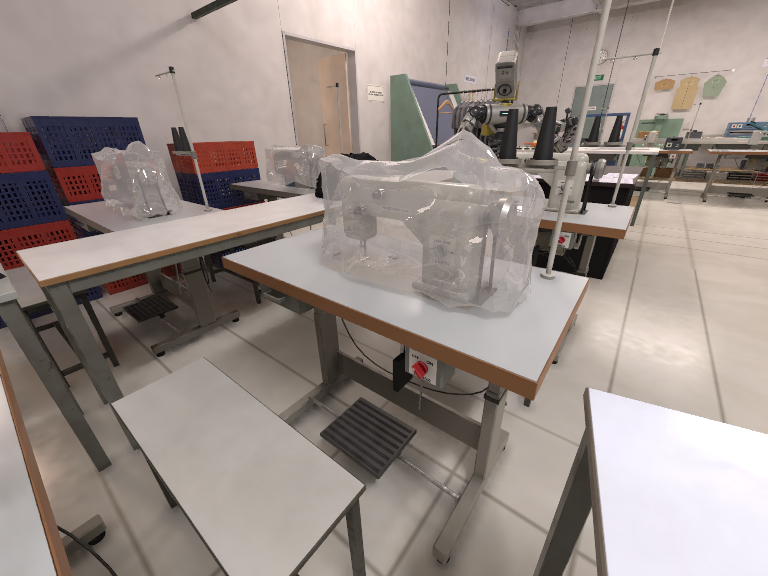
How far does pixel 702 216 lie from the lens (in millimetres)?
4366

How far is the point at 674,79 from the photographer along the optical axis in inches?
286.50

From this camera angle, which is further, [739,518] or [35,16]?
[35,16]

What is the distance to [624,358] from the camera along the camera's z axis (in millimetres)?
1742

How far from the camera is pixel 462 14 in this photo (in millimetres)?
6121

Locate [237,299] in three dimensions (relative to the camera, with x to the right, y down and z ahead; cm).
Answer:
(-112.3, 8.8, 246.6)

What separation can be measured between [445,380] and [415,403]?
62.0cm

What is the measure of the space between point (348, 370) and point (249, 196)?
6.346ft

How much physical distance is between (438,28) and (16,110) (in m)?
5.932

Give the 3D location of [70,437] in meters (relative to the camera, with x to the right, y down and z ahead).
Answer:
(-1.325, 0.632, 1.360)

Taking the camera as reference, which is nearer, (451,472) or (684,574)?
(684,574)

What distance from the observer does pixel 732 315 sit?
6.911 ft

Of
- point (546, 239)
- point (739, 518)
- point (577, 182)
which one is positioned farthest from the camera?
point (546, 239)

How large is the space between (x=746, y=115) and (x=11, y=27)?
11365mm

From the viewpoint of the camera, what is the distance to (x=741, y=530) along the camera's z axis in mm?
276

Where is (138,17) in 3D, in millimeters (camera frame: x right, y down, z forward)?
(-1991, -2194, 2609)

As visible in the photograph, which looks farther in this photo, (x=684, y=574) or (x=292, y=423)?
(x=292, y=423)

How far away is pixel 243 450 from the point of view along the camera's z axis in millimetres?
753

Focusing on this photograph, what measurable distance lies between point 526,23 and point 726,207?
20.860 ft

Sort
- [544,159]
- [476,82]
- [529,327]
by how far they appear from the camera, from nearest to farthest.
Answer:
[529,327], [544,159], [476,82]

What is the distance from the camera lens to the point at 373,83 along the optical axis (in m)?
4.791

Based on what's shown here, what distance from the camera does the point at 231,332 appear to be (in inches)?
80.93

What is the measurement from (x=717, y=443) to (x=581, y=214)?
1446 mm
